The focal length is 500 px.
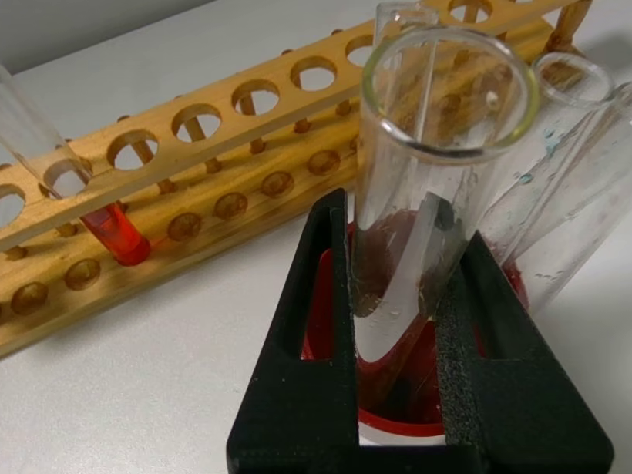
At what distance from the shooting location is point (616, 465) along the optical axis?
21.9 centimetres

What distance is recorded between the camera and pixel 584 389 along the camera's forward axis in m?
0.23

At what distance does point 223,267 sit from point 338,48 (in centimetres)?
13.4

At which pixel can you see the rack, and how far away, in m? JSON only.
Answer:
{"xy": [200, 157], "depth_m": 0.218}

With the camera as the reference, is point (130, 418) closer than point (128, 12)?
Yes

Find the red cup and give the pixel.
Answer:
[392, 404]

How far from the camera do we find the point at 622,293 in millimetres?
255

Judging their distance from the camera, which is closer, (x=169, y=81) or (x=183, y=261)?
(x=183, y=261)

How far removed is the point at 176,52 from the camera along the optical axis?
1.231ft

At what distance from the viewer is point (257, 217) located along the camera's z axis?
0.28m

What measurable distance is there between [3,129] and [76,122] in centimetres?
19.4

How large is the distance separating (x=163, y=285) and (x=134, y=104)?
0.15m

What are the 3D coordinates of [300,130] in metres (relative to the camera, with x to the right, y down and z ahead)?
(-0.009, -0.066, 0.308)

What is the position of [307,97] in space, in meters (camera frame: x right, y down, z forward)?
(-0.003, -0.063, 0.224)

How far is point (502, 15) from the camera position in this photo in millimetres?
240

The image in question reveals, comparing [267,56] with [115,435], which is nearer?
[115,435]

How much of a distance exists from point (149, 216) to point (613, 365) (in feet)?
0.85

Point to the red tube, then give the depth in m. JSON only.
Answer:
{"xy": [112, 230], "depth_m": 0.248}

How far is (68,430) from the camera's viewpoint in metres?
0.25

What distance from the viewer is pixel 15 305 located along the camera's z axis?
10.82 inches
